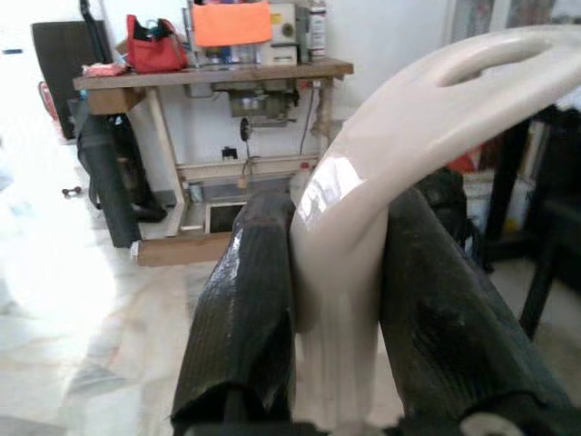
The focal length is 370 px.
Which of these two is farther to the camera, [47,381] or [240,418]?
[47,381]

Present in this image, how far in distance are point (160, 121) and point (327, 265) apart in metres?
1.59

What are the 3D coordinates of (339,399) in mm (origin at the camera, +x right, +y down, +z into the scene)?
(13, 49, 93)

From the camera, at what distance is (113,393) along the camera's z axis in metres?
0.95

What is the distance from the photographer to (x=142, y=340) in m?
1.10

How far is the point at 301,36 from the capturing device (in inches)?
53.12

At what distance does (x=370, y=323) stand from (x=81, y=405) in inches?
43.91

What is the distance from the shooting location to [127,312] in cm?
121.6

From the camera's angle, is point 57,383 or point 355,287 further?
point 57,383

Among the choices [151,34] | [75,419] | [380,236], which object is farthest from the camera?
[151,34]

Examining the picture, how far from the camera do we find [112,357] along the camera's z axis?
3.440 ft

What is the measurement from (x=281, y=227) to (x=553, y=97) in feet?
0.25

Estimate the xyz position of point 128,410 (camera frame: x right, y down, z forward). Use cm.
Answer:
(-40.7, 50.6, 90.6)

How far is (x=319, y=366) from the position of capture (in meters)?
0.09

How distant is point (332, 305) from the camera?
0.246 ft

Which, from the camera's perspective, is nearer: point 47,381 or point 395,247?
point 395,247

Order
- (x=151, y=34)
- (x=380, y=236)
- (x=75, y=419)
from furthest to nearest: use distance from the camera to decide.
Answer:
(x=151, y=34)
(x=75, y=419)
(x=380, y=236)

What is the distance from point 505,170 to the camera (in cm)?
114.9

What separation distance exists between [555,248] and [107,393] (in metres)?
1.21

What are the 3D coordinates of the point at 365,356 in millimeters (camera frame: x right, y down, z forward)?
(19, 36, 89)

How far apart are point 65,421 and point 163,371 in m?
0.24

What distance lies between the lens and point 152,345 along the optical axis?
3.548 feet

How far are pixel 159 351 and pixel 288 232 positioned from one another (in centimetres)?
113.9
